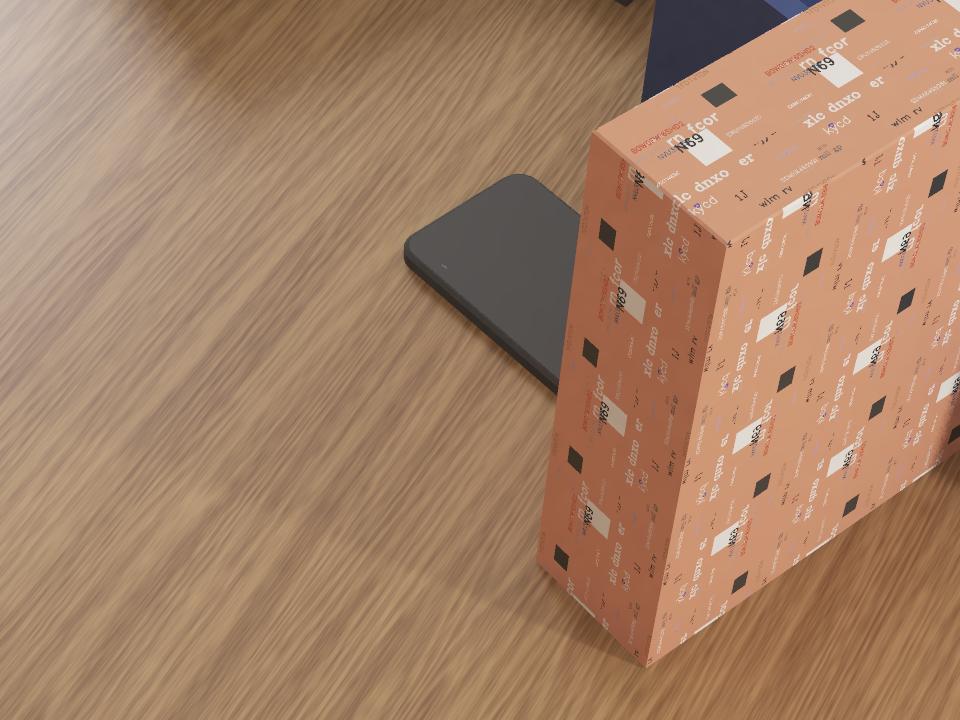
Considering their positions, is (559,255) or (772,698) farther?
(559,255)

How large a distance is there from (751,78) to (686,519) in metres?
0.154

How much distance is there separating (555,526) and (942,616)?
0.480 feet

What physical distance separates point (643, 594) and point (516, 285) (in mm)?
175

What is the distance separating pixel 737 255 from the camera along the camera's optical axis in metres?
0.812

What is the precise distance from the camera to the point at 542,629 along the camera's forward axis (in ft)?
3.213

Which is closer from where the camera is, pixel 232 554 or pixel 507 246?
pixel 232 554

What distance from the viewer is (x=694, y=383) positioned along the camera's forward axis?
854mm

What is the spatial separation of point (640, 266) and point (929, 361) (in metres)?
0.165

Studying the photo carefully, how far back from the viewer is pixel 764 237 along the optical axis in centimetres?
81.6

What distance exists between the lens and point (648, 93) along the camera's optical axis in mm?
1113

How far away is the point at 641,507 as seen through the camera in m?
0.917

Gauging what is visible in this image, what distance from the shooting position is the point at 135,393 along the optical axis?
1.038 m

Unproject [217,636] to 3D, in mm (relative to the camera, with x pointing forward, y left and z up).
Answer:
(969, 93, -98)

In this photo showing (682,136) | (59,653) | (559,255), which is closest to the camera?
(682,136)

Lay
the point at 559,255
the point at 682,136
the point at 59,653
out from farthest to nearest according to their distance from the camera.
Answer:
the point at 559,255, the point at 59,653, the point at 682,136

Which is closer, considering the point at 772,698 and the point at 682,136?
the point at 682,136

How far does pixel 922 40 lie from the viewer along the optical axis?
0.866 meters

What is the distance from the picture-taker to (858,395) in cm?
94.3

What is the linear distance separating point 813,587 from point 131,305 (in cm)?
28.5

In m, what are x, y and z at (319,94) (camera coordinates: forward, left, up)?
(1.149, 0.067, 0.111)

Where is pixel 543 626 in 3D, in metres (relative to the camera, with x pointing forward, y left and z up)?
(0.980, -0.023, -0.095)

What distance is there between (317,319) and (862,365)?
0.782ft
